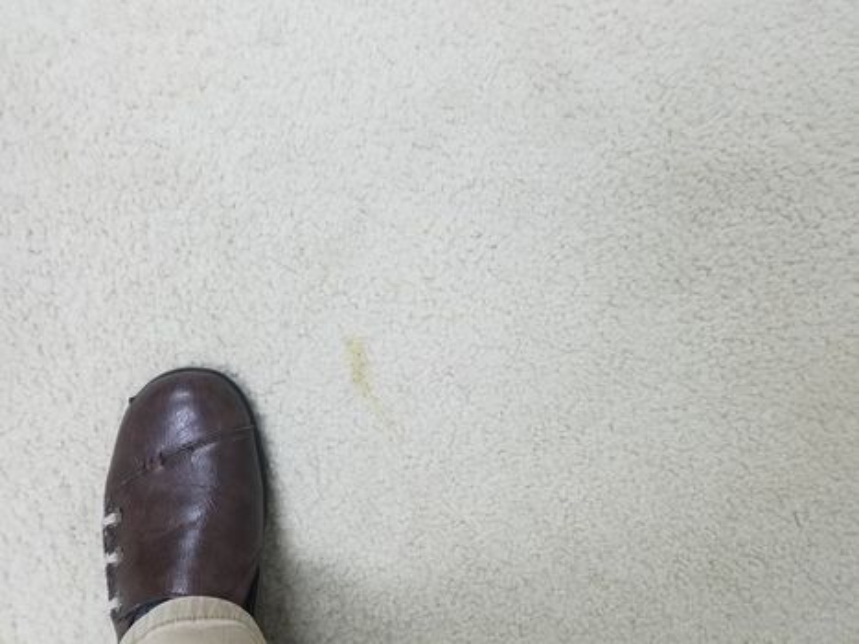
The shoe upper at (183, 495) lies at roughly 0.725 m from the camera.
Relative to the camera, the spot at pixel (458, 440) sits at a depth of 0.730 m.
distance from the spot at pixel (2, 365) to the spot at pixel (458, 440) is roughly 0.304 m
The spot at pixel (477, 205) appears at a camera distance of 0.721 m.
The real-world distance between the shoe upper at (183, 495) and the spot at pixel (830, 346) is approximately 0.430 m.
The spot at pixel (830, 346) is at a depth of 0.716 m.
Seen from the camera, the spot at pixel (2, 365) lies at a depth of 0.731 m.
